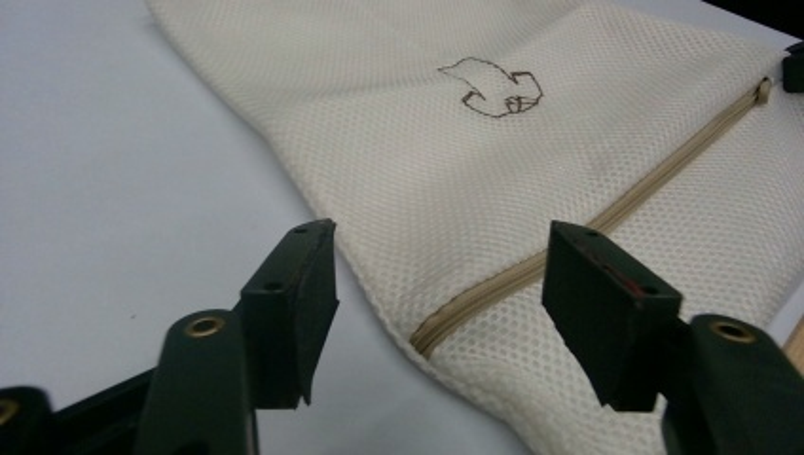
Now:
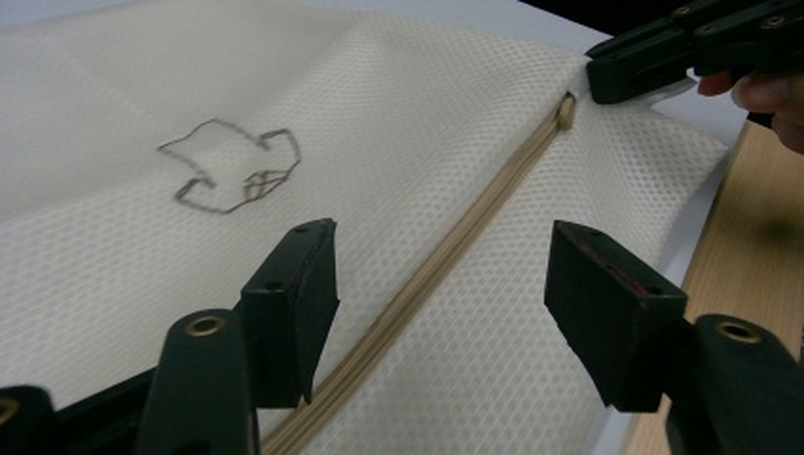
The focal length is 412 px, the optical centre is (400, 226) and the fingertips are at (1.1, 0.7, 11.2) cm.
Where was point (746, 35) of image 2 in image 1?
out of view
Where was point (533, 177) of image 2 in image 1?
[734, 132]
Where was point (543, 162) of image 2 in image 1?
[742, 122]
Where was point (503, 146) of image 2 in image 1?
[712, 106]
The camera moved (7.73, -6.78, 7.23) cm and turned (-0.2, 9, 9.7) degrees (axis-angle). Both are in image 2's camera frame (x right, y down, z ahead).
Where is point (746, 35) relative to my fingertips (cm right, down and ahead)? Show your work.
Match in image 1: out of view, so can't triangulate
Depth ≈ 17.1 cm
Right of the camera ≈ 14.5 cm
Down from the camera ≈ -8.0 cm
Offset = (right, down, depth) − fingertips = (14.5, -8.0, 17.1) − (1.1, 0.7, 11.2) = (13.4, -8.7, 5.9) cm
Would closing now pinch that exact spot? no
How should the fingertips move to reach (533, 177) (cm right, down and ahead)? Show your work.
Match in image 1: (734, 132)
Lens distortion: small
Without the rotation = (734, 132) rotated by (0.2, -9, -9.7) degrees = (621, 96)
Parallax in x = 621 − 533 = 88 px
Pixels from centre = 621 − 400 = 221 px
Depth = (focal length × move right − pixels from centre × move ahead) ÷ parallax = (412 × 7.73 − 221 × 7.23) ÷ 88 = (3184.76 − 1597.83) ÷ 88 = 1586.93 ÷ 88 = 18.0 cm
Right of the camera = (x − centre x) × depth ÷ focal length = (533 − 400) × 18.0 ÷ 412 = 5.8 cm
Down from the camera = (y − centre y) × depth ÷ focal length = (177 − 226) × 18.0 ÷ 412 = -2.1 cm
Offset = (right, down, depth) − fingertips = (5.8, -2.1, 18.0) − (1.1, 0.7, 11.2) = (4.7, -2.8, 6.8) cm
Would closing now pinch that exact spot? no
